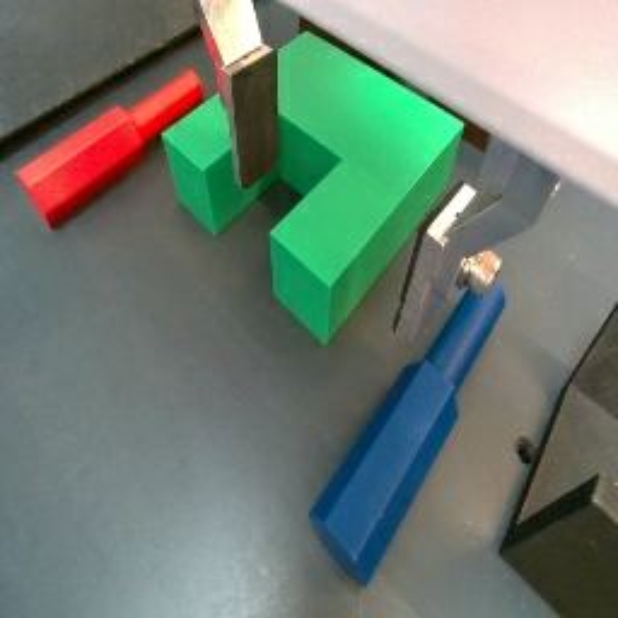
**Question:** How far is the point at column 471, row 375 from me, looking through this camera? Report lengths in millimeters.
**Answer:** Around 151 mm.

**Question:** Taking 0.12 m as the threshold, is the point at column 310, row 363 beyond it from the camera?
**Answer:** Yes.

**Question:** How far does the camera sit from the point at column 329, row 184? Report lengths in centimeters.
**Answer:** Around 15.6 cm.

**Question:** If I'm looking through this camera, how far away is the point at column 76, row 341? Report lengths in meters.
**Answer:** Around 0.157 m.

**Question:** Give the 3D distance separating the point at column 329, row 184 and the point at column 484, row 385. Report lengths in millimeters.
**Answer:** Around 86 mm.

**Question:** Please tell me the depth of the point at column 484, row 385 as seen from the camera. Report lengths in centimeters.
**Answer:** Around 14.9 cm.

